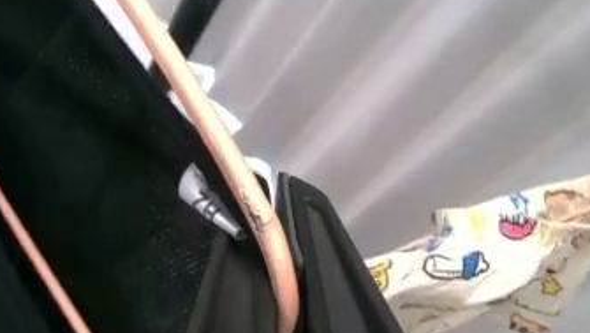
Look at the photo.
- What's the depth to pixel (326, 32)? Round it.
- 136 cm, roughly.
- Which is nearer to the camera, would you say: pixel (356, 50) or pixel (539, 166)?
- Looks like pixel (539, 166).
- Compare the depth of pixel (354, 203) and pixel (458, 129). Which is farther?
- Pixel (354, 203) is more distant.
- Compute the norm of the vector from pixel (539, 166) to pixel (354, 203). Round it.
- My estimate is 44 cm.
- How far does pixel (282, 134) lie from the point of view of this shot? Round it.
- Approximately 154 cm.
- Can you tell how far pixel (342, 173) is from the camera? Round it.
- It's about 141 cm away.
